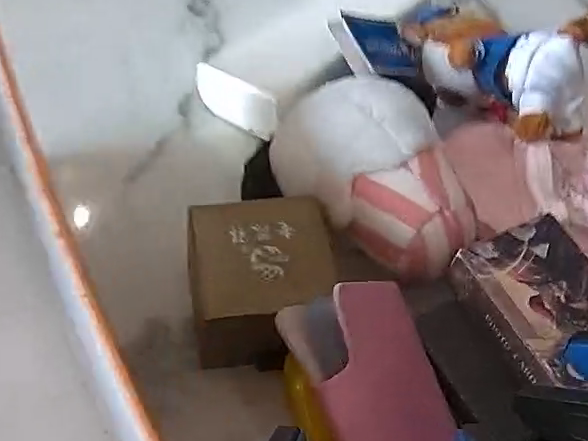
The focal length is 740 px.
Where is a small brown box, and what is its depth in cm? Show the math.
Location: (259, 258)
Edge pixels: (256, 201), (270, 356)
Apparent size = √((270 - 256)² + (356 - 201)²) = 156 px
Physical size ≈ 6.4 cm
Distance from the camera = focal length × physical size / apparent size = 740 × 6.4 / 156 = 30.4 cm
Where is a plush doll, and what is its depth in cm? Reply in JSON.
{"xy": [525, 77], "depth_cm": 35.2}
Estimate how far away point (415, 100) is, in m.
0.34
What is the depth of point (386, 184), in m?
0.30
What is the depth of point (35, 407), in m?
0.28
